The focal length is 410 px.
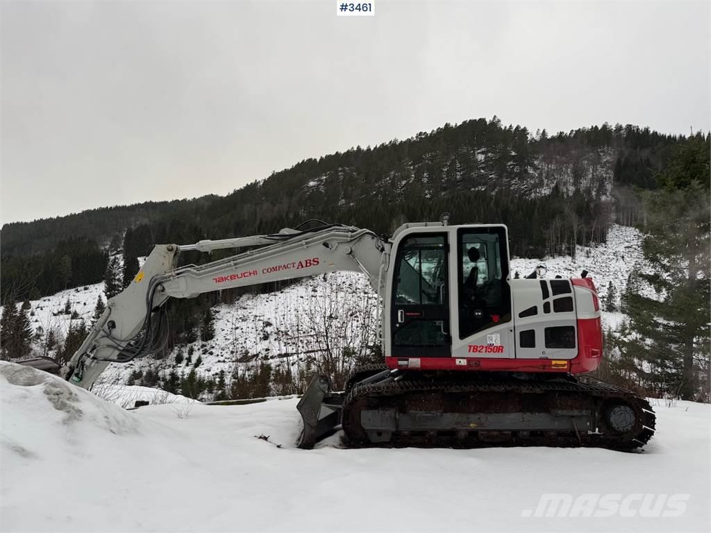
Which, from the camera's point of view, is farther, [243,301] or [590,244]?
[590,244]

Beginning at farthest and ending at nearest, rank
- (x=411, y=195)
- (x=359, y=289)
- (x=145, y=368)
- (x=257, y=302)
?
(x=411, y=195)
(x=257, y=302)
(x=145, y=368)
(x=359, y=289)

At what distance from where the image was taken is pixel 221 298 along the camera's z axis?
36.4m

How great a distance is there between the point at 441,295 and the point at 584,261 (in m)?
52.8

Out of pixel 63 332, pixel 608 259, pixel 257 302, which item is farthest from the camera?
pixel 608 259

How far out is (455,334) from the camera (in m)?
5.52

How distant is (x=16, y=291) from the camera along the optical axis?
11641mm

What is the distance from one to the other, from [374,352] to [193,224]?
63.3m

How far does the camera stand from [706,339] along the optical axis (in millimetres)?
14109

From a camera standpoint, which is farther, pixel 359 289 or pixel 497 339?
pixel 359 289

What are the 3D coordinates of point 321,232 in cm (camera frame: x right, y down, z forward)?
(-52, -53, 641)

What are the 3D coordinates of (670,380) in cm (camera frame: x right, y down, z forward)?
(1117, 405, 1464)

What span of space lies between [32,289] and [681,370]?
22.2 metres

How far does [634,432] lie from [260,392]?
9.12 metres

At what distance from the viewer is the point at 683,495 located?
393 centimetres

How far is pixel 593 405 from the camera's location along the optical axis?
17.9 ft

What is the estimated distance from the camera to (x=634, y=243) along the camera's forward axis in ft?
176

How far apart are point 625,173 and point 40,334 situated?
88748 mm

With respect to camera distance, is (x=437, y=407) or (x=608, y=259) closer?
(x=437, y=407)

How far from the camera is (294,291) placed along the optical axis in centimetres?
3019

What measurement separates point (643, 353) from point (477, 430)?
12.9 m

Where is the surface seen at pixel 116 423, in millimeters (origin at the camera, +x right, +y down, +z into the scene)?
(-2466, 1626, 4266)

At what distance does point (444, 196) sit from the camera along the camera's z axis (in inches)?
2955
